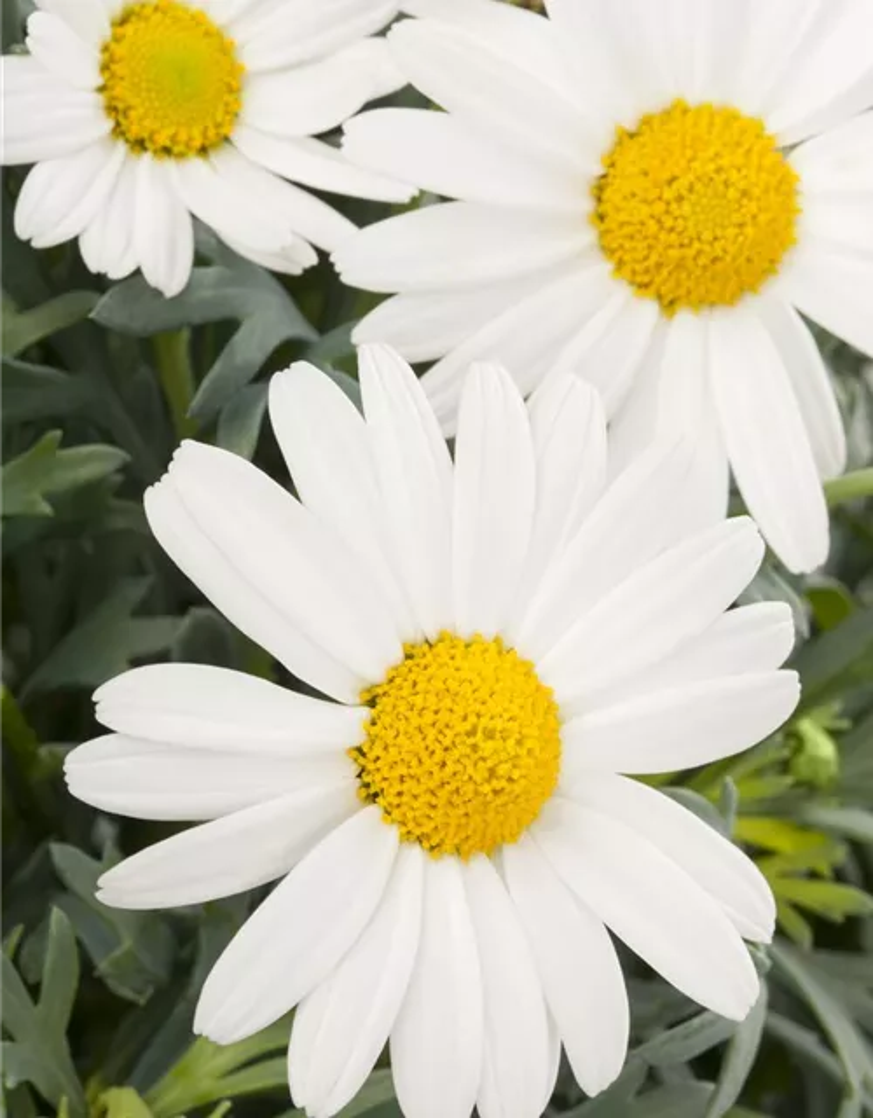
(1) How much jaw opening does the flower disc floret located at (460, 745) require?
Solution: 1.4 centimeters
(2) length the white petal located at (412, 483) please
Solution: 2.1 centimeters
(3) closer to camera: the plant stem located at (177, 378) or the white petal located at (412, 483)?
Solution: The white petal
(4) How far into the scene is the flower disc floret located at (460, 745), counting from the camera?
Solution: 15.1 centimeters
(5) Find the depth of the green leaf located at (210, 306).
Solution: 16.9 centimeters
